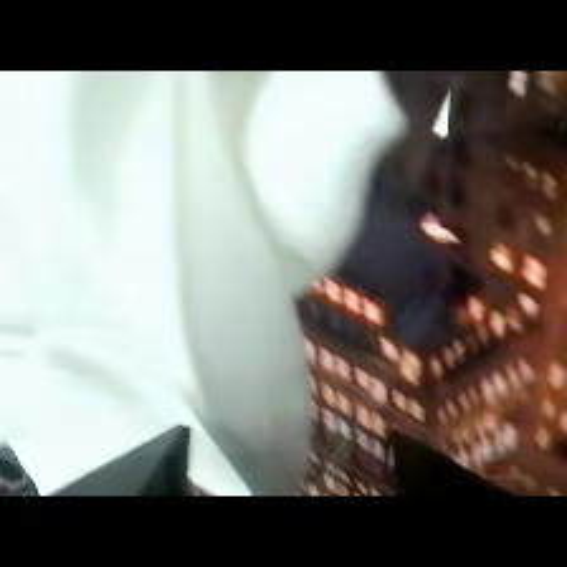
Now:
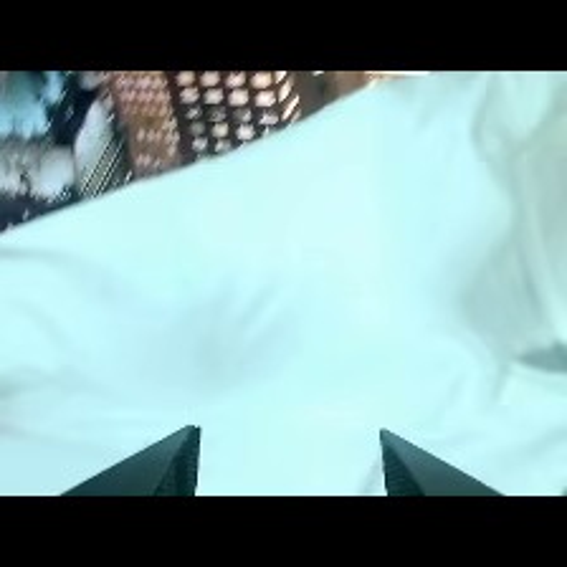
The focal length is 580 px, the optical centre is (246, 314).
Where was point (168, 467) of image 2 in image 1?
on the gripper
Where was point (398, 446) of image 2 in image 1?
on the gripper
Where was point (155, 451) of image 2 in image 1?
on the gripper
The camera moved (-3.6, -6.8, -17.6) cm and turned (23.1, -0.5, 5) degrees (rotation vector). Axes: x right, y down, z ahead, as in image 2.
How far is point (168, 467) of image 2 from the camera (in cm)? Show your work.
Match in image 1: it moves with the camera, so can't triangulate
Depth ≈ 13.3 cm
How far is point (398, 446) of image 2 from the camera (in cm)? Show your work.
Match in image 1: it moves with the camera, so can't triangulate
Depth ≈ 14.8 cm
